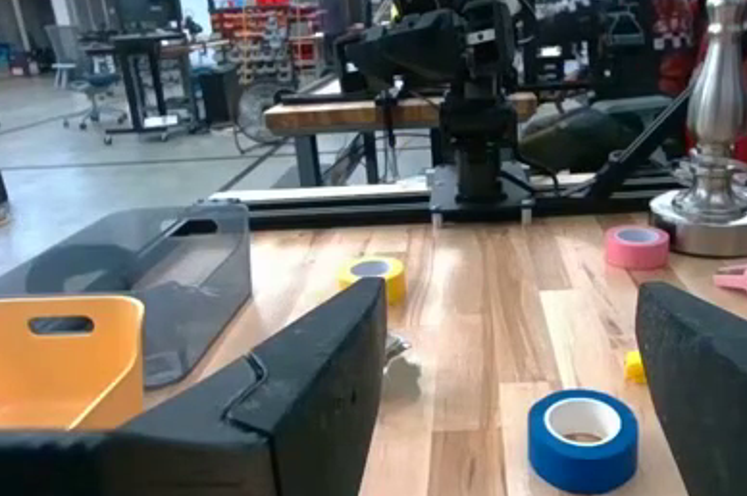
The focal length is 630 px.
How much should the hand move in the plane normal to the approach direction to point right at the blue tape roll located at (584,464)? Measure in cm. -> right by 6.1cm, down by 20.1cm
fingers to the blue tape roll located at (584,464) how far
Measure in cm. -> 28.2cm
